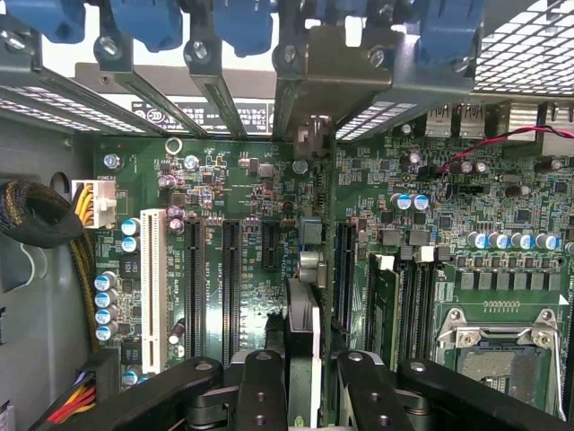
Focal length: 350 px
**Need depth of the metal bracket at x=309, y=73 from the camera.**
Maybe 8.2 centimeters.

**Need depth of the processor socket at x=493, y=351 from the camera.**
Maybe 20.5 centimeters.

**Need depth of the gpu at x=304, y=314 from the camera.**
Maybe 13.0 centimeters.

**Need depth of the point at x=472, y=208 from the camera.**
Maybe 19.9 centimeters.

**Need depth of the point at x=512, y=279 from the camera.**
Maybe 20.0 centimeters.

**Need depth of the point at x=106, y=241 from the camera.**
Maybe 18.9 centimeters.

